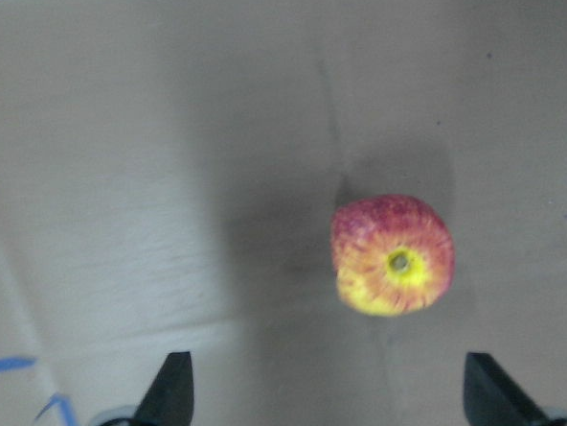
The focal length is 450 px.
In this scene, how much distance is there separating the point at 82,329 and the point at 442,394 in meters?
0.198

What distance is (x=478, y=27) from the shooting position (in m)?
0.208

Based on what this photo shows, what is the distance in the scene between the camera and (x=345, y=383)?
24.3 cm

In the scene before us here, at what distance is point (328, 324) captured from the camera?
23.5cm

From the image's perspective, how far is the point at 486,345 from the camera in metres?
0.235

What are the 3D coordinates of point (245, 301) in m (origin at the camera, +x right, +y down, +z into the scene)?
(-0.020, 0.047, 0.237)

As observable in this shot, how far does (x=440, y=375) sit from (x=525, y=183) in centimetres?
11.0

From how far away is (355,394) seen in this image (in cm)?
24.4

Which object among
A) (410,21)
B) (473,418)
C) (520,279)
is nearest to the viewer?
(473,418)

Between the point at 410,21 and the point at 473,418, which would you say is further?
the point at 410,21

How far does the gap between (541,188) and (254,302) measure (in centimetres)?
15.6

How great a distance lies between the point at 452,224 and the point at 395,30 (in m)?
0.097

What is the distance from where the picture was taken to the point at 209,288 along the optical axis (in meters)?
0.237

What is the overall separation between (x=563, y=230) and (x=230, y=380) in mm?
191

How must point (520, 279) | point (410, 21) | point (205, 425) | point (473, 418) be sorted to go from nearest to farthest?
point (473, 418)
point (410, 21)
point (520, 279)
point (205, 425)

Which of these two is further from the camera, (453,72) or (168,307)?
(168,307)

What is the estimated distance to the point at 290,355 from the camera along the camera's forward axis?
242 millimetres

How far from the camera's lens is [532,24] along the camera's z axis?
20.7 cm

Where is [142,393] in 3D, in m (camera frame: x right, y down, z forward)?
(-0.078, 0.100, 0.247)

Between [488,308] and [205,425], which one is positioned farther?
[205,425]

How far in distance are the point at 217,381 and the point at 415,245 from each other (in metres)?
0.130

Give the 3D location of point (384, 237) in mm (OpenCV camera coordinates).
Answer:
(47, 11, 207)

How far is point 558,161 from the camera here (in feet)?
0.718
